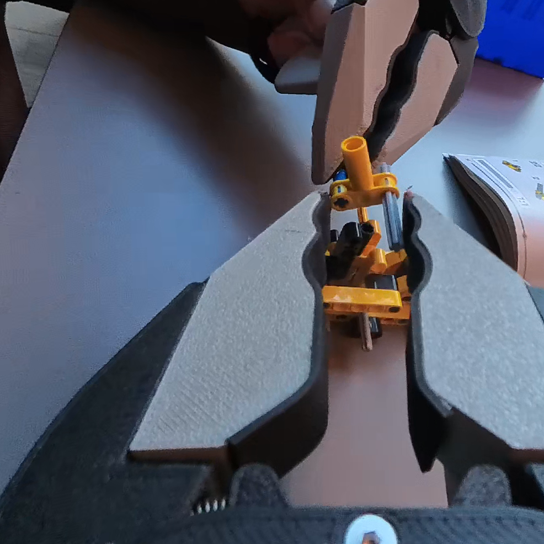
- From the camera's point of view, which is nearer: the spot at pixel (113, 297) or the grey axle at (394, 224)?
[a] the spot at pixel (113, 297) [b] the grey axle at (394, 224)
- [b]
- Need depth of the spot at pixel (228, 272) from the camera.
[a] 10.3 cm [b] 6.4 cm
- [a]
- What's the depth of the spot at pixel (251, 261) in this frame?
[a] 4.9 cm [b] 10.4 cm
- [b]
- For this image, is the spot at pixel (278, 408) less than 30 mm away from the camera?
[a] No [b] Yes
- [a]
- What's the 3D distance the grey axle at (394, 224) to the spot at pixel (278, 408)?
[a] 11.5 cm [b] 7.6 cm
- [b]
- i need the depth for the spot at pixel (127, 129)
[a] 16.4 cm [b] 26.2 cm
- [b]
